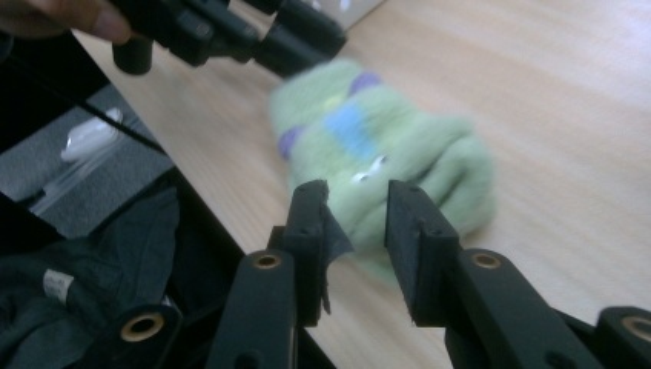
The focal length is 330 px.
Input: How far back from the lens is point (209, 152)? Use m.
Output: 0.223 m.
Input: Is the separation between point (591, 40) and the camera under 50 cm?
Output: Yes.
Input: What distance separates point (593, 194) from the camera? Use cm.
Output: 15.0 cm.
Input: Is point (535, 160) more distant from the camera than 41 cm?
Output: No.
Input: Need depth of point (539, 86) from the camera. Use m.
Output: 0.183 m.
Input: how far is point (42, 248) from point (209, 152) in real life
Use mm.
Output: 261 mm.
